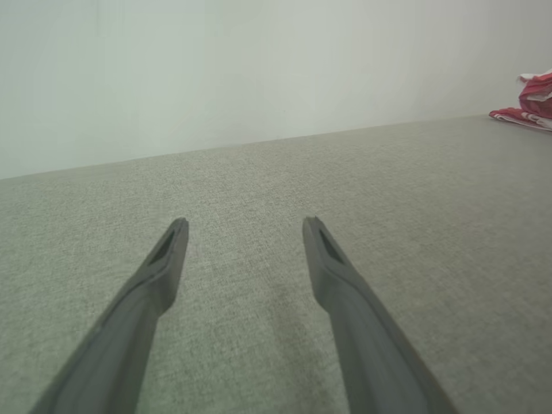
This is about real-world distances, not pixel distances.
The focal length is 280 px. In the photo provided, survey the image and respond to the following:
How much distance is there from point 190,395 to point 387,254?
12.0 centimetres

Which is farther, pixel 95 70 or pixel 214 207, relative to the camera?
pixel 95 70

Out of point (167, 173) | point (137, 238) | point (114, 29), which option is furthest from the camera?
point (114, 29)

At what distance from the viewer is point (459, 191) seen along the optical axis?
22.9 cm

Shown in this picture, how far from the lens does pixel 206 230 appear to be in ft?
0.54

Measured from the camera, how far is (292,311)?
123 mm

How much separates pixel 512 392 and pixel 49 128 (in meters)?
0.52

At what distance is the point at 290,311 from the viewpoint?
123 millimetres

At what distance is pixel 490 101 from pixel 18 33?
951 mm

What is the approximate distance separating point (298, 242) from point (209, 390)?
3.48 inches

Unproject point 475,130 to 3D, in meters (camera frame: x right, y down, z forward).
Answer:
(0.266, -0.102, 0.399)

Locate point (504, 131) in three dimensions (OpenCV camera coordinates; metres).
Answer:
(0.307, -0.102, 0.402)

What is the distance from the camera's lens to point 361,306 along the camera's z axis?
7.3 cm

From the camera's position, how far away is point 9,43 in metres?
0.30

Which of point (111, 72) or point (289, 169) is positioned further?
point (111, 72)

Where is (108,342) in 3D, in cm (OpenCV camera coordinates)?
(-3.7, 3.1, 5.7)

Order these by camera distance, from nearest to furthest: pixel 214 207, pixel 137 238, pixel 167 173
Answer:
pixel 137 238
pixel 214 207
pixel 167 173

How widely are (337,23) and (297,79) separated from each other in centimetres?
10.7

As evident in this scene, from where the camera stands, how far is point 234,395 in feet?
0.30

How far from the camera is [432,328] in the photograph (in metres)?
0.12

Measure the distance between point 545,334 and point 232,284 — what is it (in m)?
0.14

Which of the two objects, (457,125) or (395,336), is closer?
(395,336)

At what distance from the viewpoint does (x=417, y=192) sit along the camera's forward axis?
0.727ft
